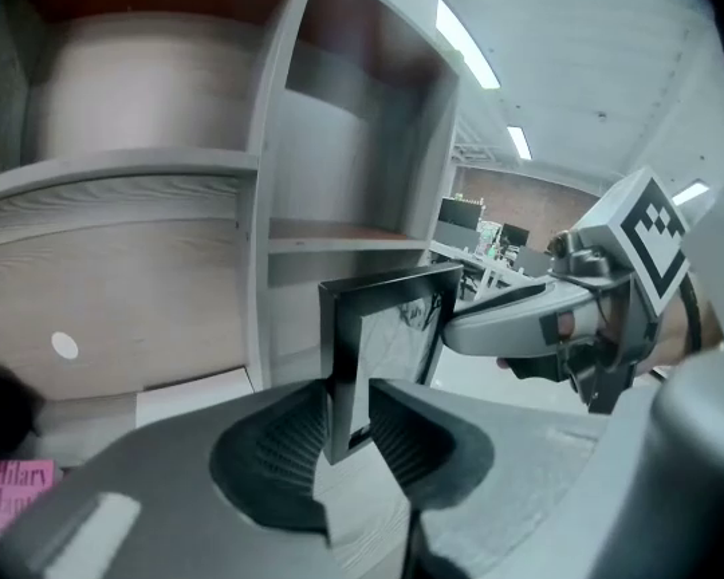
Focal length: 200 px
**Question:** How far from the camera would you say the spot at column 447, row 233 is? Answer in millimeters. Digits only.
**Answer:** 2192

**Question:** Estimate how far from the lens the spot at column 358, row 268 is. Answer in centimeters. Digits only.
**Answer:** 42.2

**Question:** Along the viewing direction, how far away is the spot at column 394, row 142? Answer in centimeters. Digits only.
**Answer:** 31.8

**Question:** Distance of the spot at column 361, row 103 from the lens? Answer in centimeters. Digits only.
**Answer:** 26.1

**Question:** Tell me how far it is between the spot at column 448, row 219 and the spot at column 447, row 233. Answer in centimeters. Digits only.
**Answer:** 18.4

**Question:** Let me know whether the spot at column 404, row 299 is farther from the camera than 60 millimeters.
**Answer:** Yes

